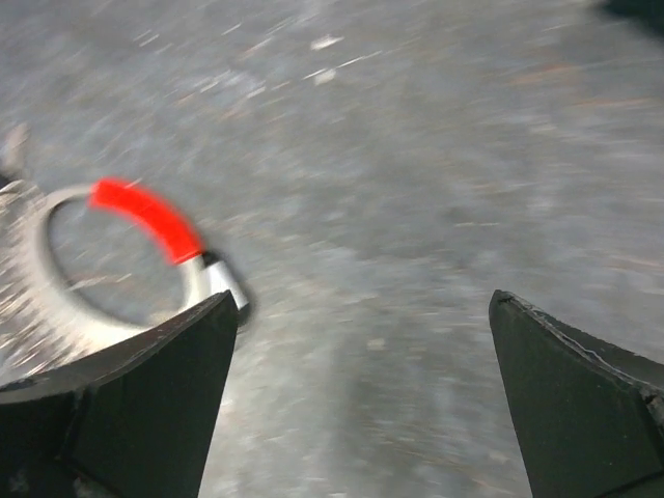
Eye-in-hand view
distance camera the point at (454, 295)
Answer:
Approximately 21.2 centimeters.
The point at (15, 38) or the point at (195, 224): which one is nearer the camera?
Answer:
The point at (195, 224).
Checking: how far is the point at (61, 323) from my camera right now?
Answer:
Approximately 24.8 centimeters.
